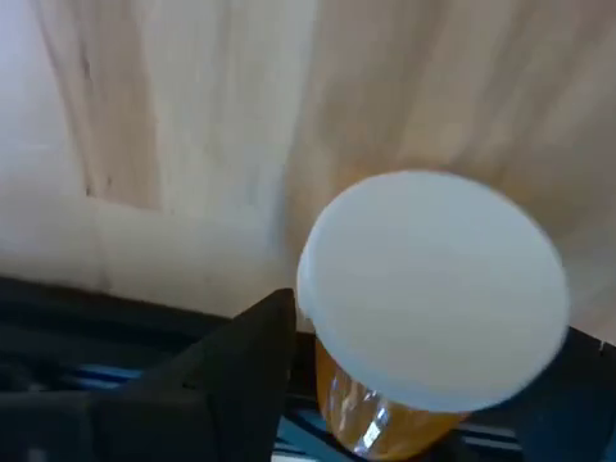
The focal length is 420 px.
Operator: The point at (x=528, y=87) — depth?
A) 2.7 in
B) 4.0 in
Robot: A
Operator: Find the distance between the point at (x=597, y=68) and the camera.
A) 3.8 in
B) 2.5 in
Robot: B
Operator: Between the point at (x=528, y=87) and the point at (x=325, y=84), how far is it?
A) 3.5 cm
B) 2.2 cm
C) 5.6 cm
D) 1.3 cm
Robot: A
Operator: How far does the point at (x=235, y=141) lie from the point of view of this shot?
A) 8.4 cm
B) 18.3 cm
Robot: A
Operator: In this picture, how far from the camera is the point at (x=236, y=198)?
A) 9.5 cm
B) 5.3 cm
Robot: A
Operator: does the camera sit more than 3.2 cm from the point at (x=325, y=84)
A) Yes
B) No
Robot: A
